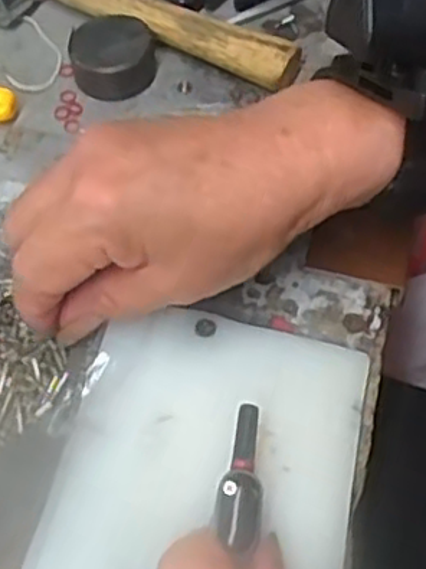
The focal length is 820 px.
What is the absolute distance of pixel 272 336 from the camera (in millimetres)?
294

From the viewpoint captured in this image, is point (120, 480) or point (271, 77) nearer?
point (120, 480)

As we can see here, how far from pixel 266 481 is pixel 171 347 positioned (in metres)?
0.06

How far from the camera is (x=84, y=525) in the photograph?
0.27 metres

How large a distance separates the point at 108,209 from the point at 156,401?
2.88 inches

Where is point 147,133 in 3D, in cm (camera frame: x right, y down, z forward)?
(-2.1, -4.8, 25.8)

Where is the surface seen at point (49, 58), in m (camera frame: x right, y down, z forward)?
(-0.080, -0.110, 0.387)

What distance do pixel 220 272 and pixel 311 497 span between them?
0.07m

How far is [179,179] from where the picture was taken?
24.9 centimetres

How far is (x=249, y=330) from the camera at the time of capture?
0.970 feet

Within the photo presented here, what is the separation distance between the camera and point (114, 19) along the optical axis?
377 millimetres

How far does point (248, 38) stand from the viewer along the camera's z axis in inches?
14.31

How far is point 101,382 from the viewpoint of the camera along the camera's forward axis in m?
0.29

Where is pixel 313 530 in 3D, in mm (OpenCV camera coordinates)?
(30, 73, 259)

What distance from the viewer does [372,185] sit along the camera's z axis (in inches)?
10.35

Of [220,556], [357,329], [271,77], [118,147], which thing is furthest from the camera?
[271,77]

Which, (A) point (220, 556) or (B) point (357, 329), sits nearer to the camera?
(A) point (220, 556)

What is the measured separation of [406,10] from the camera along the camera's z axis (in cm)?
22.8

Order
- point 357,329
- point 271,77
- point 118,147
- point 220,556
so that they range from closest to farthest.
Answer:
1. point 220,556
2. point 118,147
3. point 357,329
4. point 271,77

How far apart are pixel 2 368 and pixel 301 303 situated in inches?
4.36

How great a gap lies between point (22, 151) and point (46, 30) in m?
0.08

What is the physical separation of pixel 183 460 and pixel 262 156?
101mm
